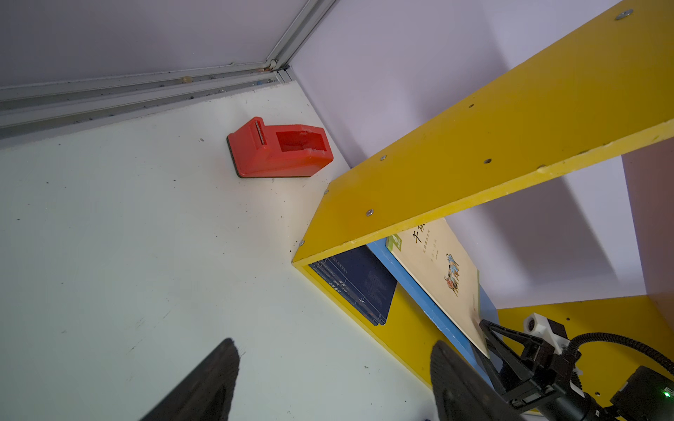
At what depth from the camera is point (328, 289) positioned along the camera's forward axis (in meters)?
0.386

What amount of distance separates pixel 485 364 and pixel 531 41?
490 mm

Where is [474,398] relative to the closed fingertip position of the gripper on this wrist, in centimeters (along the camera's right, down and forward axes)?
(4.0, -0.2, -2.9)

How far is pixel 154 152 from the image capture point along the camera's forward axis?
0.276m

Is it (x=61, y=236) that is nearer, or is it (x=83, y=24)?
(x=61, y=236)

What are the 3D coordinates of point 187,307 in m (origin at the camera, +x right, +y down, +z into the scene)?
(-0.155, 0.092, 0.251)

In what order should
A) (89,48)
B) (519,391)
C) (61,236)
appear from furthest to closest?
(519,391)
(89,48)
(61,236)

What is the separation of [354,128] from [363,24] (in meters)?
0.189

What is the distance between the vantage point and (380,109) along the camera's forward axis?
0.525 meters

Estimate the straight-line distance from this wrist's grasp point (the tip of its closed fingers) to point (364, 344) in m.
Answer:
0.376

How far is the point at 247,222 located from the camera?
334 millimetres

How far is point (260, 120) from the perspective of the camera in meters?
0.316

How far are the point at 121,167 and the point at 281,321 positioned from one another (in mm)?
250

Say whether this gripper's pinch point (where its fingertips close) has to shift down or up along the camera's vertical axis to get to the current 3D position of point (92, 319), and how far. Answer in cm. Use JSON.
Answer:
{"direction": "down", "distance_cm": 3.2}

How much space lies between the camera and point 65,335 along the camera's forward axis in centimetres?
18.5

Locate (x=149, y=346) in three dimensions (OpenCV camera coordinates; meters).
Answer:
(-0.171, 0.114, 0.219)

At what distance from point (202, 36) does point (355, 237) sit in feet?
1.170

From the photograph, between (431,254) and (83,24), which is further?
(431,254)

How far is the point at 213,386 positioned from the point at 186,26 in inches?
16.04

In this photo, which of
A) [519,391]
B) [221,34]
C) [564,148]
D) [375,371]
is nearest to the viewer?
[564,148]

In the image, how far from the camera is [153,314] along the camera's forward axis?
0.228 metres

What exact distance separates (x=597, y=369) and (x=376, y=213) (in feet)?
1.734

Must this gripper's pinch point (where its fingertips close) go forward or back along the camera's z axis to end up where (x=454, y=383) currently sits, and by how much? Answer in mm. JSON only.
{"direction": "back", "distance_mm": 19}

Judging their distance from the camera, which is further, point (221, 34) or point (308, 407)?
point (221, 34)

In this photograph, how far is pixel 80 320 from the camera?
0.634ft

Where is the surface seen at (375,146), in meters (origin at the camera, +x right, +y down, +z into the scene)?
(0.100, -0.156, 0.569)

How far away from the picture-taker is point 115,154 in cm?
24.8
